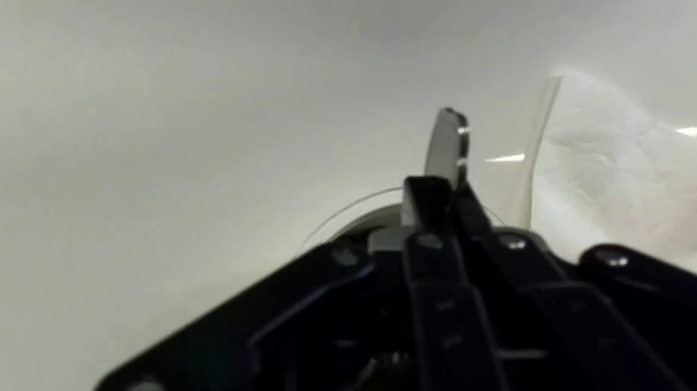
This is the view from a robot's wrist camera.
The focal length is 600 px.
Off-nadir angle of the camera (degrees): 25
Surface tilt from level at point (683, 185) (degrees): 2
